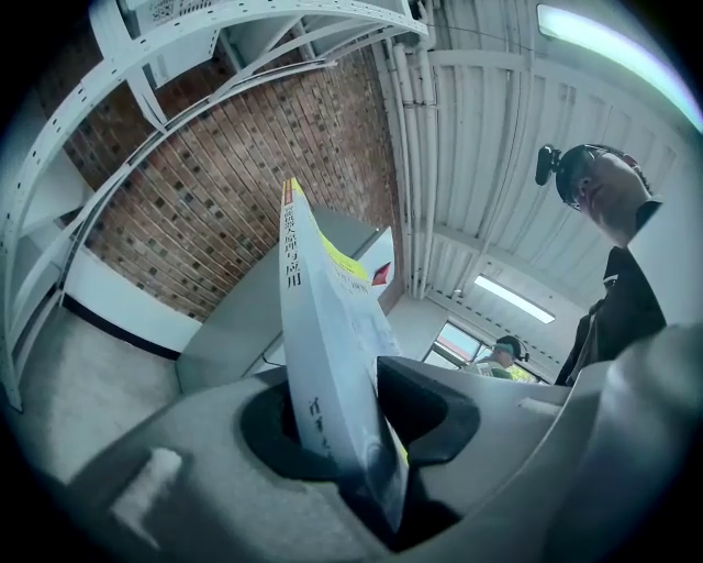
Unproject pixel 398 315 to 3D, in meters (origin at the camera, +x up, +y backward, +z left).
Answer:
(-0.882, -3.543, -0.980)

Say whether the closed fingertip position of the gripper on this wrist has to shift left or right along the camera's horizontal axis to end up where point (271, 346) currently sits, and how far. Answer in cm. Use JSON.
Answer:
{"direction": "left", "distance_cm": 34.3}

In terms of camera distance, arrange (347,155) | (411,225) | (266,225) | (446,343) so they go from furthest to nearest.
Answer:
1. (446,343)
2. (411,225)
3. (347,155)
4. (266,225)

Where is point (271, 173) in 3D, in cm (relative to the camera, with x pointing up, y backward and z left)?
(58.5, -80.2, 47.0)

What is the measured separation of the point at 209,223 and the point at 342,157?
3.210ft

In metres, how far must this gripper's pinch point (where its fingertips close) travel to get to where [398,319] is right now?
3.623

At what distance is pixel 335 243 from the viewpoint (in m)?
0.825

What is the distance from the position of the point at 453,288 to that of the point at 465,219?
5.316 ft

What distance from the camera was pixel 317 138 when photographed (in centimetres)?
86.9

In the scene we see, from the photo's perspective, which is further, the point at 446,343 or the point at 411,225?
the point at 446,343

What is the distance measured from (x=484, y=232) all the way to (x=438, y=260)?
1.032 metres

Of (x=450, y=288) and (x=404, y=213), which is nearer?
(x=404, y=213)

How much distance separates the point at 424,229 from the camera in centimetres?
198.3

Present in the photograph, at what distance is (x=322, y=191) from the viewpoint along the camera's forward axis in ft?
3.630

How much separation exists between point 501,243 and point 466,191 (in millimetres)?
780

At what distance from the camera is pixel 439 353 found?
3.104 m

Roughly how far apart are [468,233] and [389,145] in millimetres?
1468

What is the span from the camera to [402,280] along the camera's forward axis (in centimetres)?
329.6

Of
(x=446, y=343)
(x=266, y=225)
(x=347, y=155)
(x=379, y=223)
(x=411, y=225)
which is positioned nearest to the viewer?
(x=266, y=225)

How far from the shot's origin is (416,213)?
180.1cm

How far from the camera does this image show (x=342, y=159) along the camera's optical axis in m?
1.079

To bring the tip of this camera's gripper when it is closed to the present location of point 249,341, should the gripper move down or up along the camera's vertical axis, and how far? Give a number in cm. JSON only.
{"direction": "down", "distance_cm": 24.3}

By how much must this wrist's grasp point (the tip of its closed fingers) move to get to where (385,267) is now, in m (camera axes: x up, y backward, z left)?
(0.098, -0.847, -0.174)

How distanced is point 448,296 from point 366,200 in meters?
2.870

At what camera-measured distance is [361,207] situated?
4.827 feet

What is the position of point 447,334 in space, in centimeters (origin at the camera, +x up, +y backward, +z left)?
(-131.1, -324.1, -205.8)

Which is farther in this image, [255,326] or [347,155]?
[347,155]
